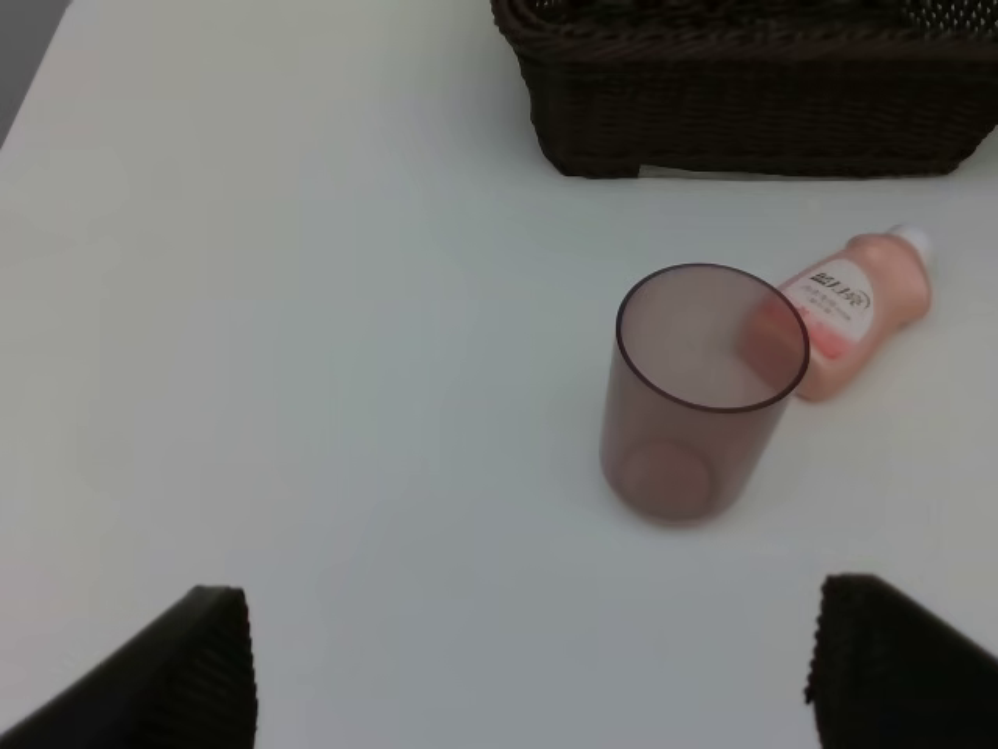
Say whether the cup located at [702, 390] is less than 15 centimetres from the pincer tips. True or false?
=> false
